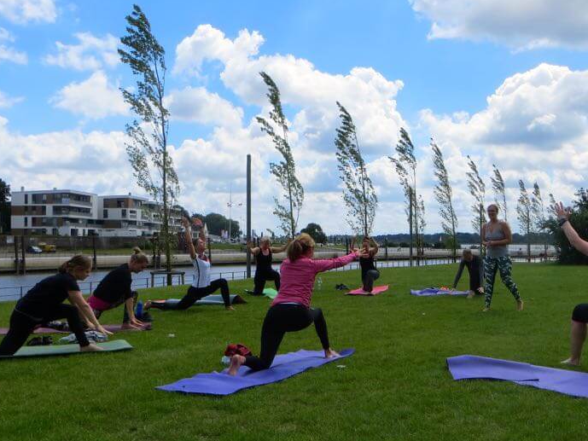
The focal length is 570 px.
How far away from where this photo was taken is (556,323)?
1027 centimetres

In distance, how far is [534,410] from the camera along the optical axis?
501cm

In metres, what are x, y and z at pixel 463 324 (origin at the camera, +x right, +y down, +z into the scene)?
(3.19, 1.96, 10.49)

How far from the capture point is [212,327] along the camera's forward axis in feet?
36.4

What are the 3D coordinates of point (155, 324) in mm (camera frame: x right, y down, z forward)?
(-2749, 2094, 11749)

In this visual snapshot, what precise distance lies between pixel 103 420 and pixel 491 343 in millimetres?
5691

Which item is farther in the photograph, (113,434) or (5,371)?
(5,371)

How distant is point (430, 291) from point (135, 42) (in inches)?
649

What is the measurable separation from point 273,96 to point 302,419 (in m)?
26.6

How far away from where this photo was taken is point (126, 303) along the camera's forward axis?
11.3 m

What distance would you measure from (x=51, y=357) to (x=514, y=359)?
6.39 meters

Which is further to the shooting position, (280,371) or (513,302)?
(513,302)

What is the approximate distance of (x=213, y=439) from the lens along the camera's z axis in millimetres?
4782

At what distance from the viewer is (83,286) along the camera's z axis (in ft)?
116

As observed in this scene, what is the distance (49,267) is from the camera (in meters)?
62.4

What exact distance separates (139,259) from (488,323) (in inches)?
261

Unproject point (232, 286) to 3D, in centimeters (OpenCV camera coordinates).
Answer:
(-223, 243, 2138)

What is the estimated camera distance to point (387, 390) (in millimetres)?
5947

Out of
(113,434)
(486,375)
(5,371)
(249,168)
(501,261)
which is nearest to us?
(113,434)

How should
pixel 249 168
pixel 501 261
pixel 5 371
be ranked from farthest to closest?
pixel 249 168
pixel 501 261
pixel 5 371

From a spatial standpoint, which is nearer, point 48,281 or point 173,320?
point 48,281

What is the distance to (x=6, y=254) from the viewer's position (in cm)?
7279

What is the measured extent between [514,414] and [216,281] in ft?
31.1
